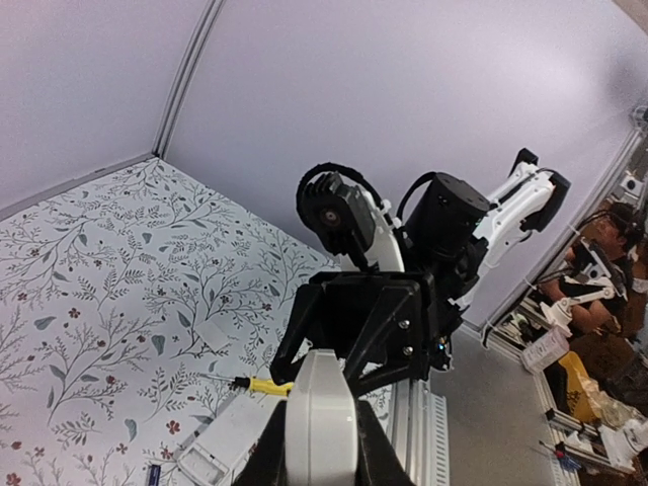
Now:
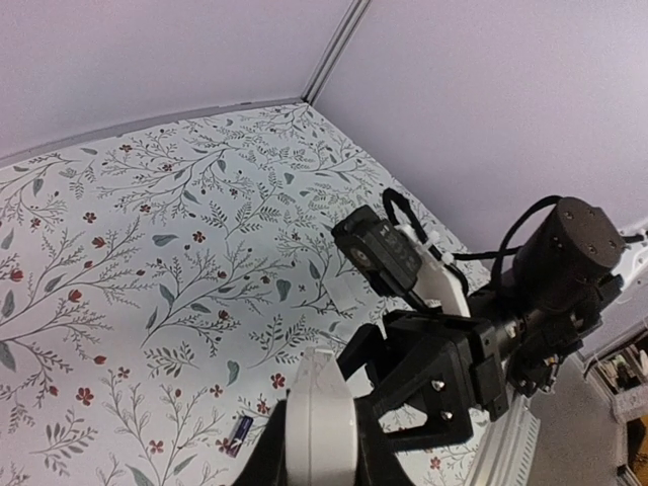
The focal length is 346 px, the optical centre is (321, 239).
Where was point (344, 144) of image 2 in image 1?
[197, 190]
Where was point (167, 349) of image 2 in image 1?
[70, 422]
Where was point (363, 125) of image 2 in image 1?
[213, 167]
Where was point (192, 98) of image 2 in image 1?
[48, 177]
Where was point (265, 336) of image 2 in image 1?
[152, 390]
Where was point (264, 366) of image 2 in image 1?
[158, 416]
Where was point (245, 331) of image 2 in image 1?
[133, 390]
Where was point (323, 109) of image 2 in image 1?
[174, 159]
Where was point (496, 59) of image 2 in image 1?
[325, 79]
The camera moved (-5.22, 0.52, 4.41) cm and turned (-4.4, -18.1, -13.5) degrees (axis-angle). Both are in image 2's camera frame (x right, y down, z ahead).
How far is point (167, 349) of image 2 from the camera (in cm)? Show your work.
Match in image 1: (70, 422)
Lens distortion: too large to triangulate
Depth ≈ 30.9 cm
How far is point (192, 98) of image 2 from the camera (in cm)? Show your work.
Match in image 1: (48, 177)
Lens distortion: too large to triangulate
Depth ≈ 58.2 cm
